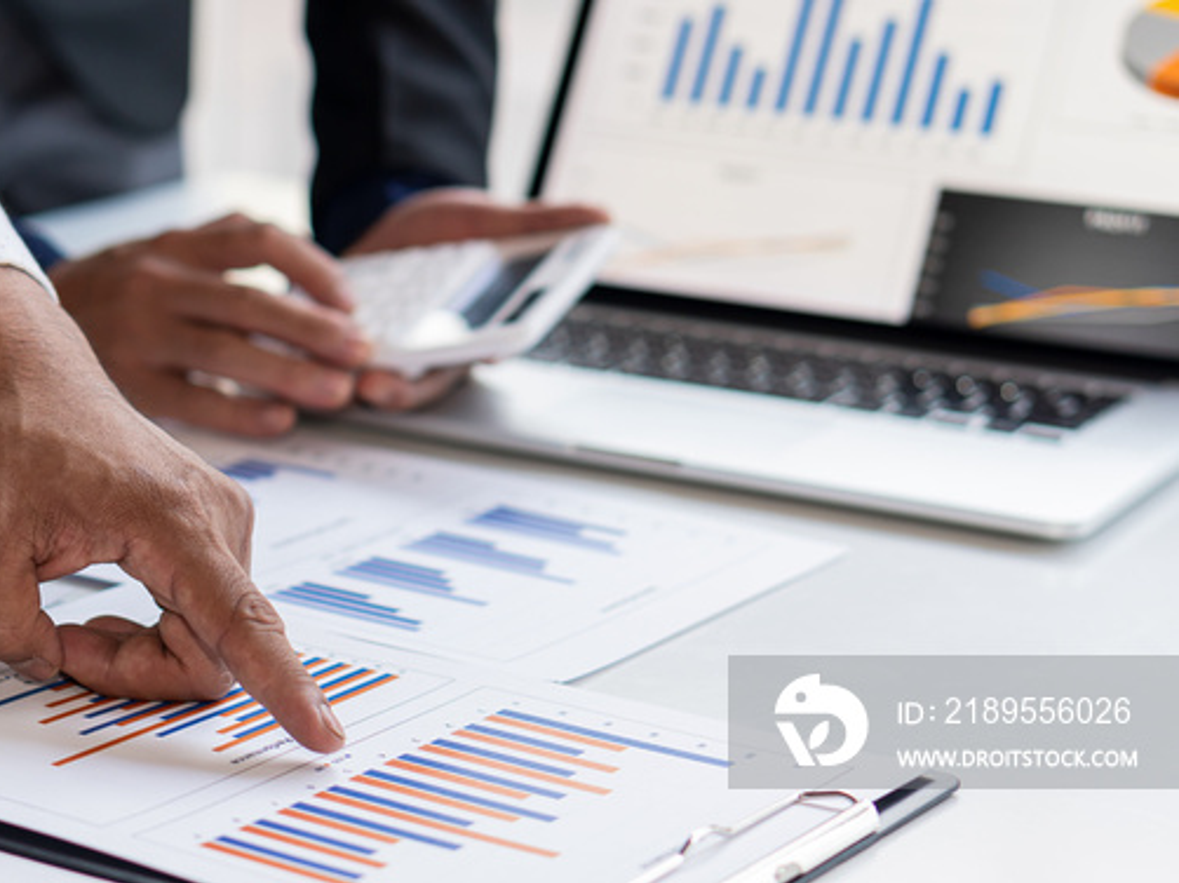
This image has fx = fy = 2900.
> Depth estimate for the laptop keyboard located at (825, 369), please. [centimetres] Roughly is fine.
117 centimetres.
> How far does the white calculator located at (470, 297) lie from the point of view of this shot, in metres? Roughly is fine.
1.15 metres.
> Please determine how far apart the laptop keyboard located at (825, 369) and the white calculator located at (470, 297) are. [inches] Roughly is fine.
6 inches.
